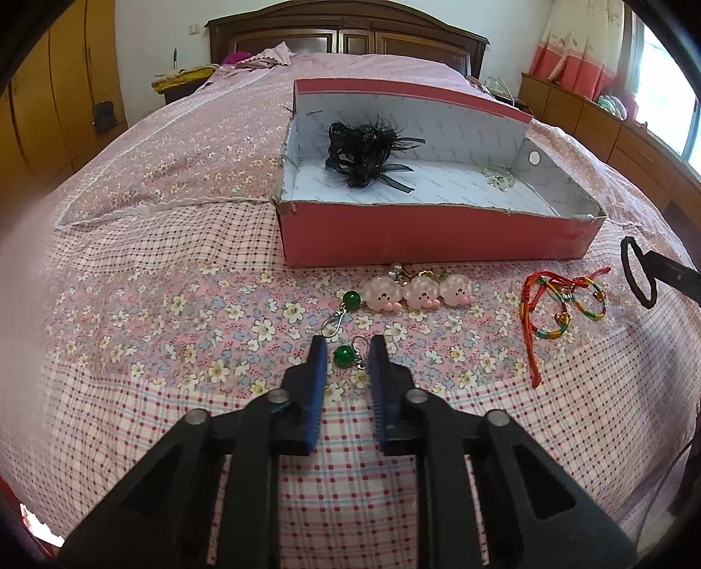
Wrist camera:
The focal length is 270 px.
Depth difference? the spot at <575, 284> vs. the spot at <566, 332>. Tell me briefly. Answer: 27 mm, approximately.
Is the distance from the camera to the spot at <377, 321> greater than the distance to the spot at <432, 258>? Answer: No.
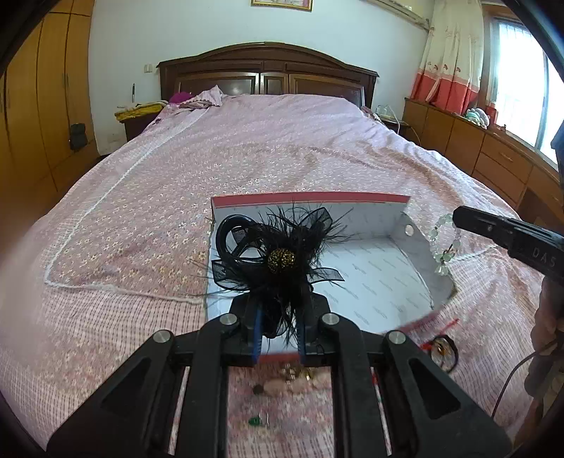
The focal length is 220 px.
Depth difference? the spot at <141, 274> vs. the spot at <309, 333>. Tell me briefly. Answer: 172 mm, approximately.
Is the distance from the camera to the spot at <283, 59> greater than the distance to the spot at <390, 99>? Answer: No.
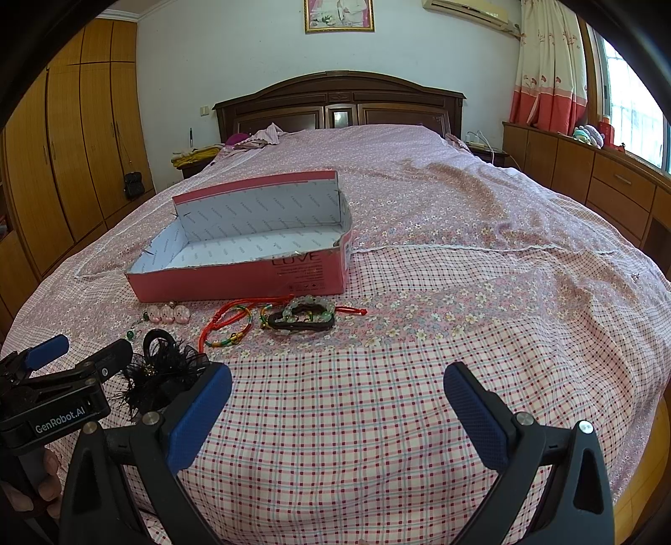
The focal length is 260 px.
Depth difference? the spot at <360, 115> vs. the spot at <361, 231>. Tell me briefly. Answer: 1284 mm, approximately.
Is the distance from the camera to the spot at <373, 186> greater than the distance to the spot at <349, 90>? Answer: No.
